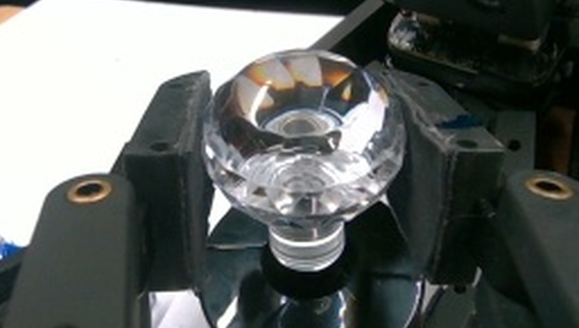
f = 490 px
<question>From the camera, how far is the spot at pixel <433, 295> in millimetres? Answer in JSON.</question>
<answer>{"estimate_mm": 111}</answer>
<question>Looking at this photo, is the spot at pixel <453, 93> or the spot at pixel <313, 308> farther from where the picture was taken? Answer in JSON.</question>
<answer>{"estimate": "spot at pixel <453, 93>"}</answer>
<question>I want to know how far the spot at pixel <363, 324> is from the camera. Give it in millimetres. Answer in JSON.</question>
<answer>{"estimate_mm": 104}</answer>
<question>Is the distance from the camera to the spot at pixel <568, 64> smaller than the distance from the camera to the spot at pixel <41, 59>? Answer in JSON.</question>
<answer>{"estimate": true}</answer>
